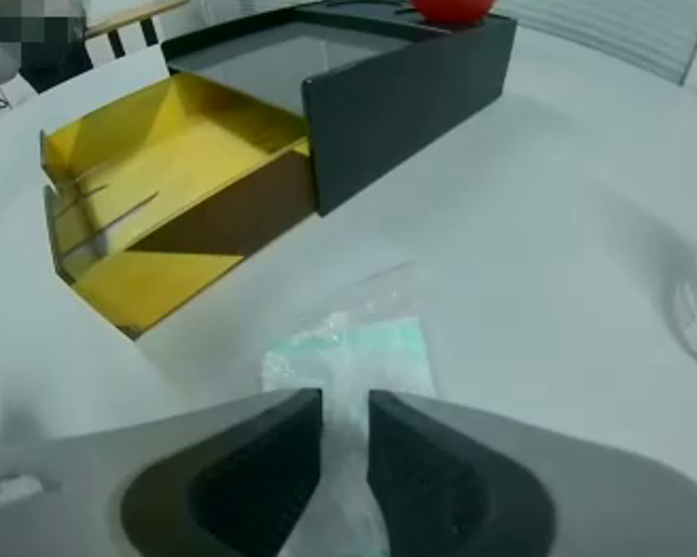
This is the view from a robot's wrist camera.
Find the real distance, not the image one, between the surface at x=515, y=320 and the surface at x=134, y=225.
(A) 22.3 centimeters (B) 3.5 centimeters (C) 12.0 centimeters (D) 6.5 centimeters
(A)

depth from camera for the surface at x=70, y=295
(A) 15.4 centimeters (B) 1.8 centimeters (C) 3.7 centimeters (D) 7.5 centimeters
(A)

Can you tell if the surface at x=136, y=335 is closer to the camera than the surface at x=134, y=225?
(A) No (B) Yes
(B)

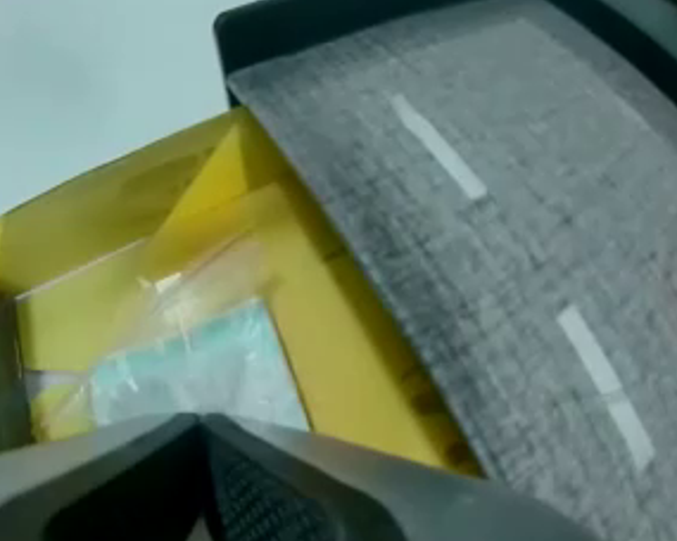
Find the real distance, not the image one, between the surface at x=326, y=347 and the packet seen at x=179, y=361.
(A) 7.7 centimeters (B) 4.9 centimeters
(B)

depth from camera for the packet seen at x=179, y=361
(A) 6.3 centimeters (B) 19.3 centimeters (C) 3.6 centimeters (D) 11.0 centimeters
(D)

